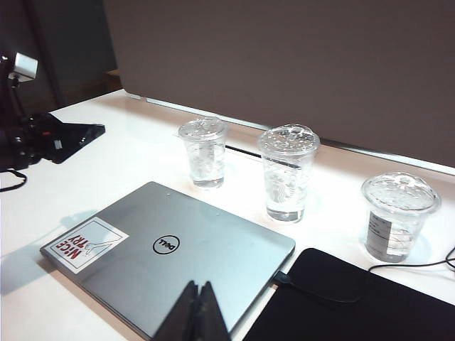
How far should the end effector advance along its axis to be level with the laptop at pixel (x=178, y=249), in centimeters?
28.3
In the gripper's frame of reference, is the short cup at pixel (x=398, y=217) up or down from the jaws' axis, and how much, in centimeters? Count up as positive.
-18.5
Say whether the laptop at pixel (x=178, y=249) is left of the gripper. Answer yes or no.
yes
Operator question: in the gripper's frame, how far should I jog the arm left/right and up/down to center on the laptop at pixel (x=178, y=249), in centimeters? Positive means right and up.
-7.6, -27.1
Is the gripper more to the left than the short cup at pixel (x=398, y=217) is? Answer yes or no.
yes
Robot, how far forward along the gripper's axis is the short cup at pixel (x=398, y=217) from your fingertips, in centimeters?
26.2
